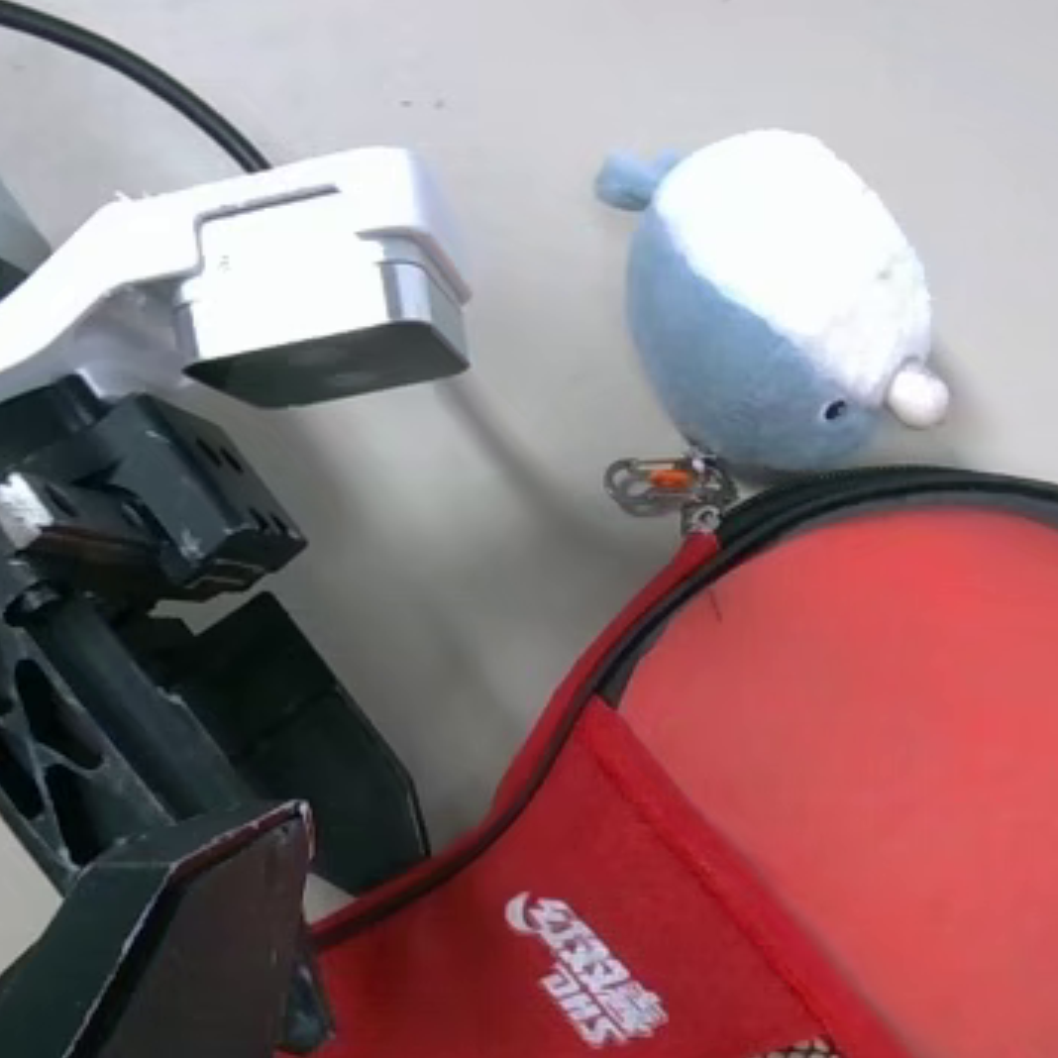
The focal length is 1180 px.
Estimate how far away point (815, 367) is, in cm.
28.2
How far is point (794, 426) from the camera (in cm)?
29.5
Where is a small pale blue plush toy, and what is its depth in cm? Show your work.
Location: (783, 307)
Edges: (741, 134), (814, 471)
Size in pixels = sqrt((814 - 741)^2 + (471 - 134)^2) = 345 px
Physical size ≈ 8.4 cm
Distance from the camera = focal length * physical size / size in pixels = 1180 * 8.4 / 345 = 28.7 cm
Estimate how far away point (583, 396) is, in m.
0.318
